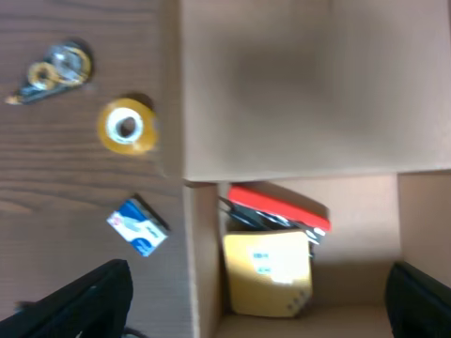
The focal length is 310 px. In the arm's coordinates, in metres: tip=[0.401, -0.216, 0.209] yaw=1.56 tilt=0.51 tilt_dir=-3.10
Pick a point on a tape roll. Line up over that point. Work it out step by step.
Tape roll: at (129, 142)
Going straight down, the gripper lands at: (259, 215)
Offset right in the image ≈ -0.130 m
Offset up in the image ≈ 0.069 m
Image right, in the arm's axes = (cos(yaw), sin(yaw)) = (cos(1.56), sin(1.56)) = (0.011, 1.000)
Image up, in the arm's axes = (-sin(yaw), cos(yaw)) = (-1.000, 0.011)
Move = offset right × image right + offset up × image up = -0.130 × (0.011, 1.000) + 0.069 × (-1.000, 0.011) = (-0.070, -0.129) m
Goal = tip + move = (0.401, -0.216) + (-0.070, -0.129) = (0.331, -0.345) m
Length of the move = √((-0.070)² + (-0.129)²) = 0.147 m
Already lined up (within 0.02 m)? 0.147 ≥ 0.02, so no
